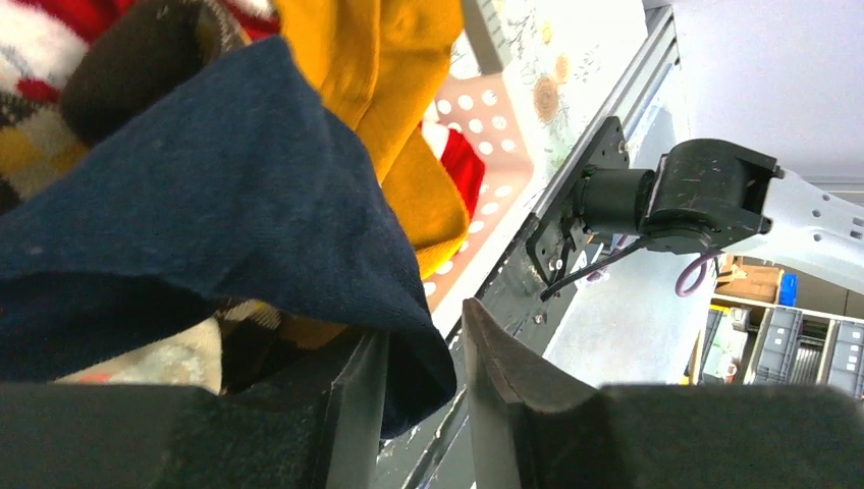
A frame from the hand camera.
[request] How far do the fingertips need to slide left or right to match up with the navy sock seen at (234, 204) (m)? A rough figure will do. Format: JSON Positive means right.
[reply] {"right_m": -0.04}
